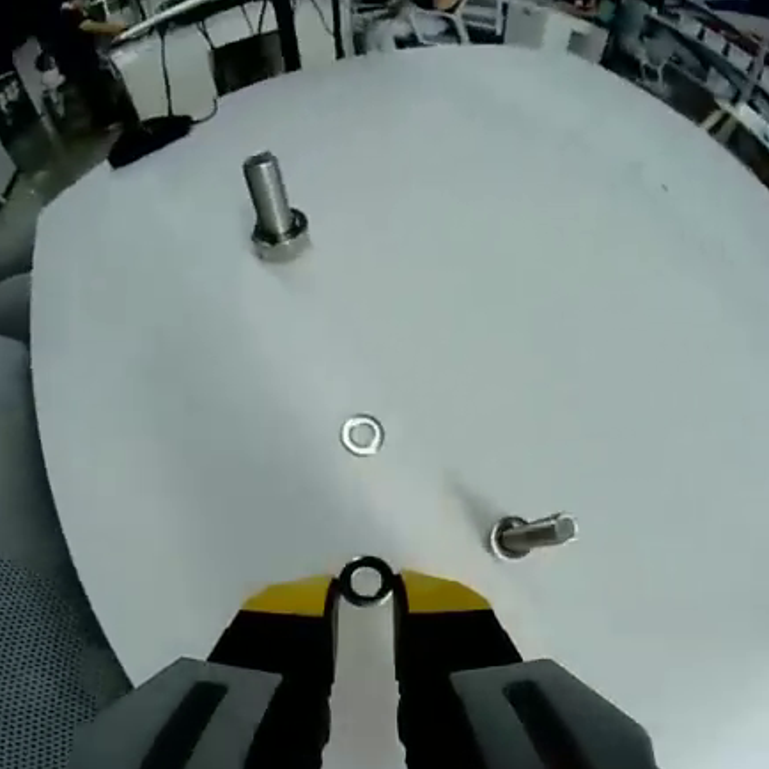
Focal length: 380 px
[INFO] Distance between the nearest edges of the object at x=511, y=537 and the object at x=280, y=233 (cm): 18.0
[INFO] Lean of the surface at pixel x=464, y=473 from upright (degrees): 90
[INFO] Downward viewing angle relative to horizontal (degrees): 65
